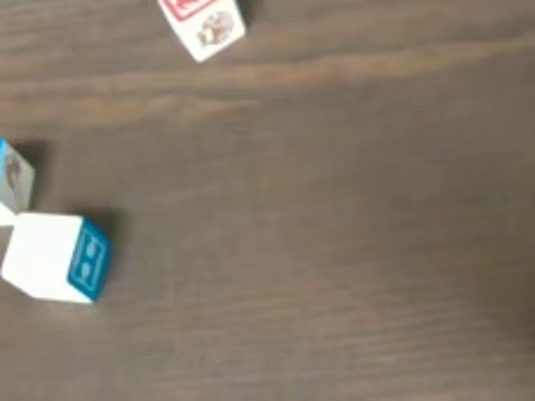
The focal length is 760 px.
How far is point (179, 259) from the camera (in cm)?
34.0
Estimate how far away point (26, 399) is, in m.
0.329
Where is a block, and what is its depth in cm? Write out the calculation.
Position in the image: (55, 263)
Edges: (11, 243), (103, 271)
Apparent size = √((103 − 11)² + (271 − 243)²) = 96 px
Physical size ≈ 4.0 cm
Depth = focal length × physical size / apparent size = 760 × 4.0 / 96 = 31.7 cm
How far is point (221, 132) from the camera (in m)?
0.362
